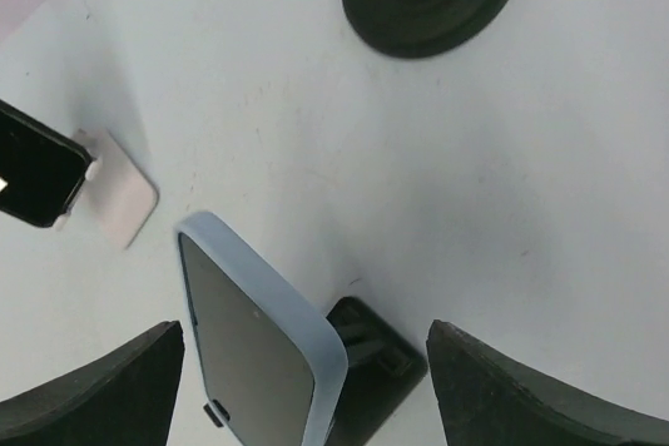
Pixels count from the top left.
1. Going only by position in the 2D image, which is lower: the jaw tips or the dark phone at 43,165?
the jaw tips
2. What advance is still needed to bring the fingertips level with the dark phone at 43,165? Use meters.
approximately 0.205 meters
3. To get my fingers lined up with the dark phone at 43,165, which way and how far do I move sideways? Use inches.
left: 7.6 inches
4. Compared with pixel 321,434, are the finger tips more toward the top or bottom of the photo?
top
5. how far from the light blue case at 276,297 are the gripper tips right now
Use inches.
approximately 0.7 inches
